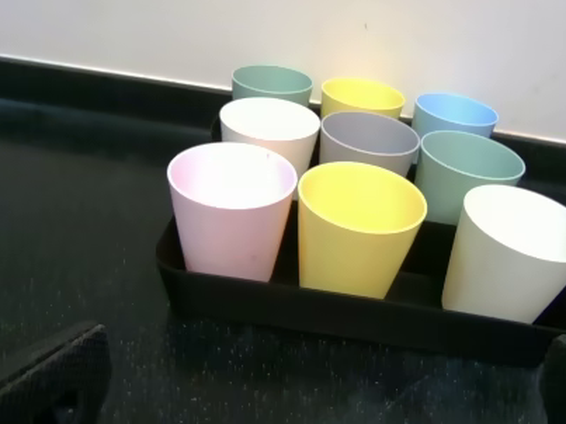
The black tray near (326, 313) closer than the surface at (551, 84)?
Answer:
Yes.
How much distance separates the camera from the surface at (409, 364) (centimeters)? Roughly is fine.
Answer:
Its depth is about 28 cm.
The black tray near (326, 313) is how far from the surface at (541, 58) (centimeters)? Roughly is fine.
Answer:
I'd say 34 cm.
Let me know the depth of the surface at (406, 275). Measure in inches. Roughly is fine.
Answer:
Depth: 13 in.
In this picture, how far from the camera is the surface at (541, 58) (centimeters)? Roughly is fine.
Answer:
Maybe 43 cm.
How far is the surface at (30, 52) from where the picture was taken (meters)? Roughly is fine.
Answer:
That's 0.51 m.
